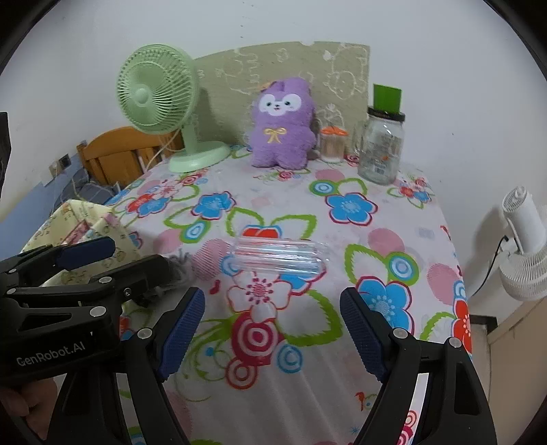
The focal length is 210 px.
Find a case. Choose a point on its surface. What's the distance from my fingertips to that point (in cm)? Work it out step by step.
Where the fingertips would meet: pixel (273, 292), depth ≈ 12.9 cm
Case: pixel (278, 258), depth ≈ 21.9 cm
Ahead = object depth - fingertip depth = 21.9 - 12.9 = 9.0 cm
Right of the fingertips ≈ 0.6 cm
Down from the fingertips ≈ -1.1 cm
Total distance = √(ahead² + right² + down²) = √(9.0² + 0.6² + (-1.1)²) = 9.1 cm
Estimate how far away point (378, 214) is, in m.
0.289
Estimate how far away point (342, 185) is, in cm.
35.6
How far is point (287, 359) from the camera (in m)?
0.157
